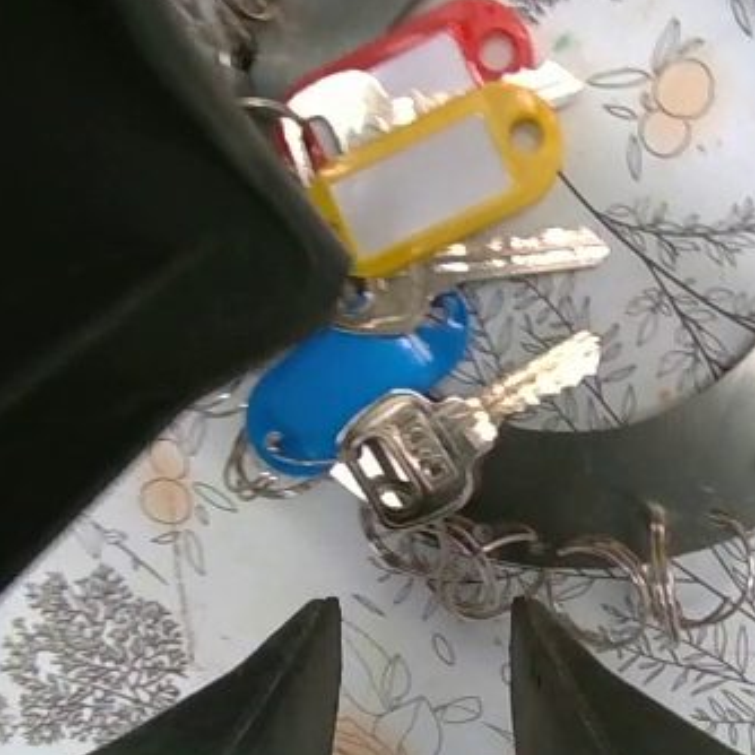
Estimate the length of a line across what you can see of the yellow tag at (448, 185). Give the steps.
Real span ≈ 2.1 cm
Endpoints: (416, 123), (471, 231)
Span in the image = √((471 - 416)² + (231 - 123)²) = 121 px
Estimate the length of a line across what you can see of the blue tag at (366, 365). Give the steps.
Real span ≈ 4.8 cm
Endpoints: (258, 451), (457, 295)
Span in the image = √((457 - 258)² + (451 - 295)²) = 253 px
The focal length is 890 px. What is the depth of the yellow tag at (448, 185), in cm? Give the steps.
Depth = focal length × real span / span in the image = 890 × 2.1 / 121 = 15.4 cm
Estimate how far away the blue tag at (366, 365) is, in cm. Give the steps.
Depth = focal length × real span / span in the image = 890 × 4.8 / 253 = 16.9 cm
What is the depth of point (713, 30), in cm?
15.0
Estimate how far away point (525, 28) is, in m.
0.155
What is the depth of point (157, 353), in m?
0.093
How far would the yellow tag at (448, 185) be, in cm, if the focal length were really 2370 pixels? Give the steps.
Depth = focal length × real span / span in the image = 2370 × 2.1 / 121 = 41.1 cm
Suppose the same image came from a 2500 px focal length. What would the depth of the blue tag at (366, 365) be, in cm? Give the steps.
Depth = focal length × real span / span in the image = 2500 × 4.8 / 253 = 47.4 cm
